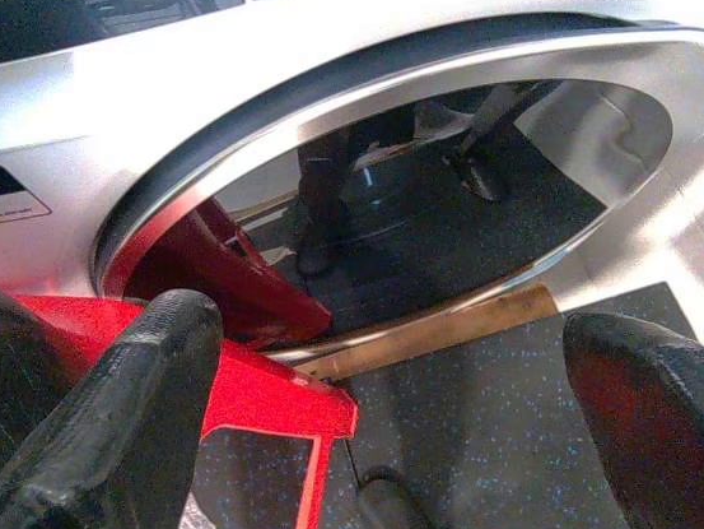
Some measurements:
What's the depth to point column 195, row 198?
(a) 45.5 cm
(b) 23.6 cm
b
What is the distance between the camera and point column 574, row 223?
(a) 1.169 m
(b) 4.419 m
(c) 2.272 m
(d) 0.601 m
d
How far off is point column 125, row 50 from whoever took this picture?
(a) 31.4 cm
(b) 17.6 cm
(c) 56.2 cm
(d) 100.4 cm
b
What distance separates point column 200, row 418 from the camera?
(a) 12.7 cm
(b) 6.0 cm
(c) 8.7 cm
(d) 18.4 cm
c
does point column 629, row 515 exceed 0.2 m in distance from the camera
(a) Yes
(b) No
b
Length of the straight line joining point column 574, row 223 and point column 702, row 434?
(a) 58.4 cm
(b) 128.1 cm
a
